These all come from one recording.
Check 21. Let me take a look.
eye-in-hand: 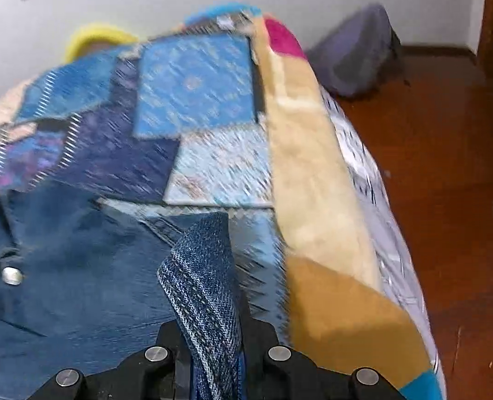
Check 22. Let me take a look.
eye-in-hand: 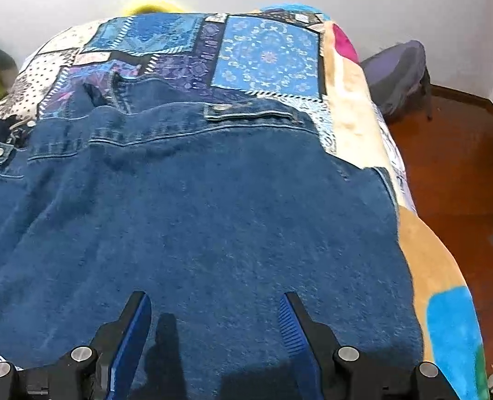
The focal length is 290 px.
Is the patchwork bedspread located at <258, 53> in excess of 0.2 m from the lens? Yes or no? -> Yes
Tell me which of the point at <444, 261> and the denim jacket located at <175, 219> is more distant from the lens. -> point at <444, 261>
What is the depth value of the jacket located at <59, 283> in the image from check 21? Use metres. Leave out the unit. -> 0.189
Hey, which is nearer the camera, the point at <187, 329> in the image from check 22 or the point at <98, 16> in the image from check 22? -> point at <187, 329> in the image from check 22
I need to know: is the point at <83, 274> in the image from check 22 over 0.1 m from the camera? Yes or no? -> Yes
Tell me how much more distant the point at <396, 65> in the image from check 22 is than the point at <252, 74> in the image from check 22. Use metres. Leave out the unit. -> 0.543
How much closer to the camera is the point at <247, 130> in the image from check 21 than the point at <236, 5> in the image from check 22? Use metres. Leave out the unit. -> 0.685
